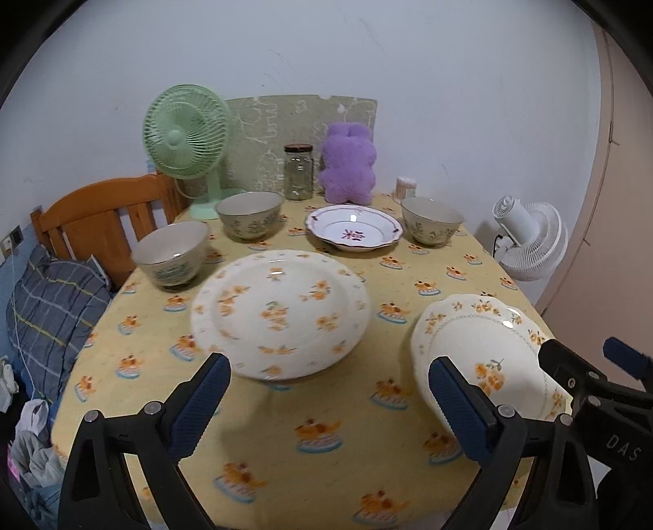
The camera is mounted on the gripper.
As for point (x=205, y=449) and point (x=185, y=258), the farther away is point (x=185, y=258).
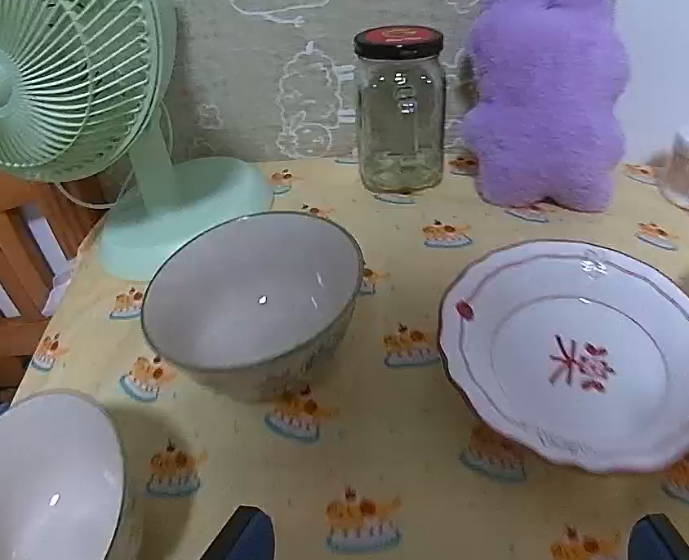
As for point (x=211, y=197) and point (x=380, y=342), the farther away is point (x=211, y=197).
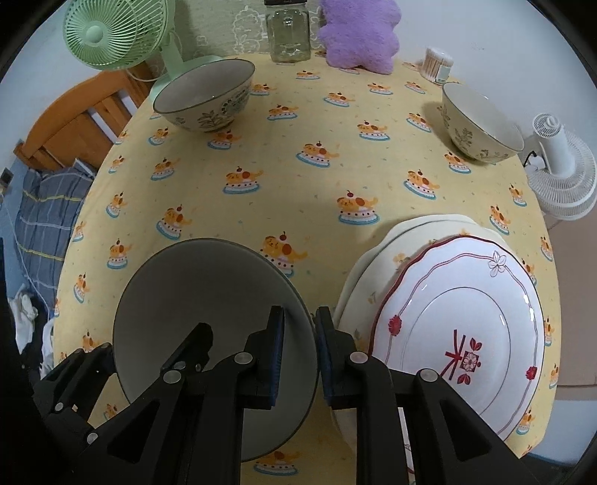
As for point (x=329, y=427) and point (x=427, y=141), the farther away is point (x=427, y=141).
